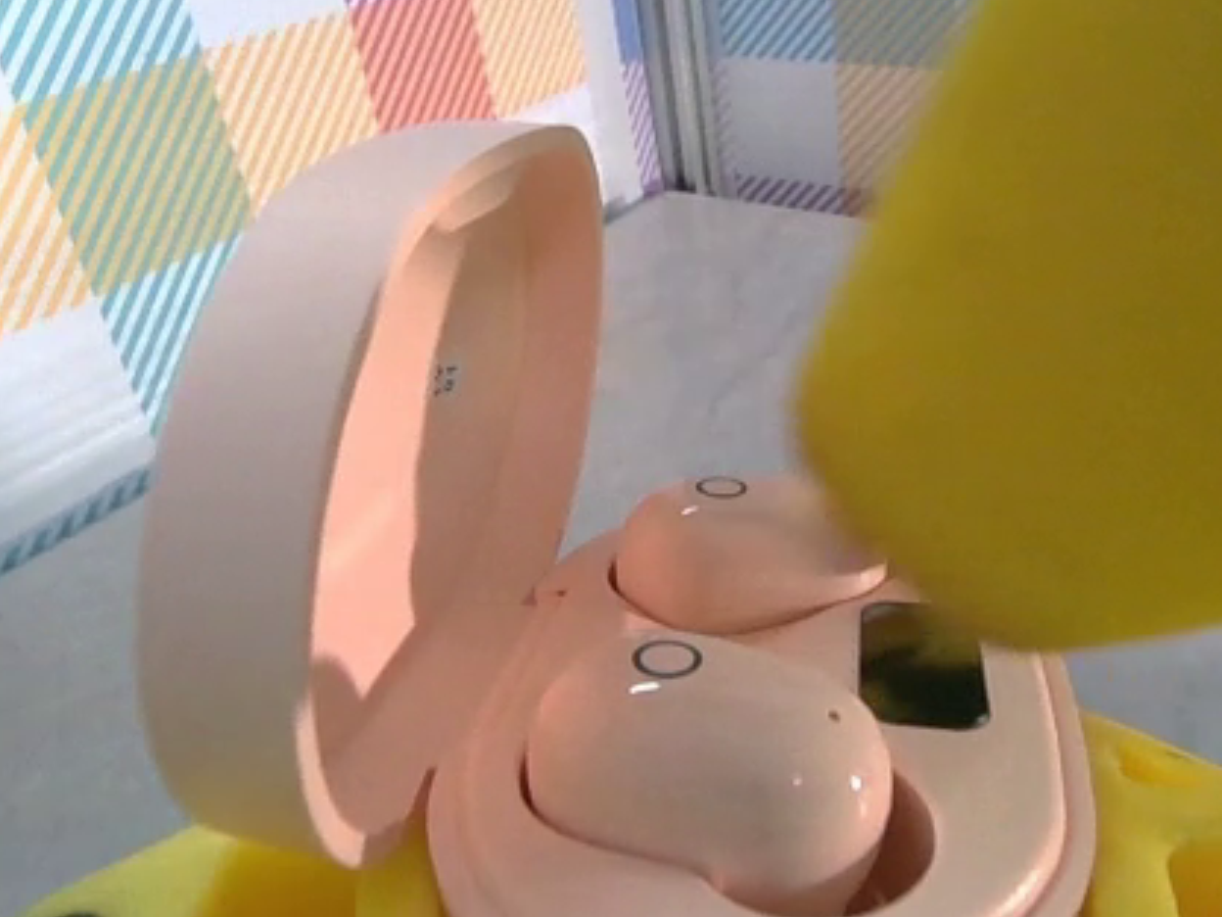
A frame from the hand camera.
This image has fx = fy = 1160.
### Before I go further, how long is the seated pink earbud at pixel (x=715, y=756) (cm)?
2.0 centimeters

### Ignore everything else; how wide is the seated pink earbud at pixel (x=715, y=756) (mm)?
13 millimeters

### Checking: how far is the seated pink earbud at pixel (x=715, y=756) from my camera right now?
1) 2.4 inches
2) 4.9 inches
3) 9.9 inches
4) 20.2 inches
1

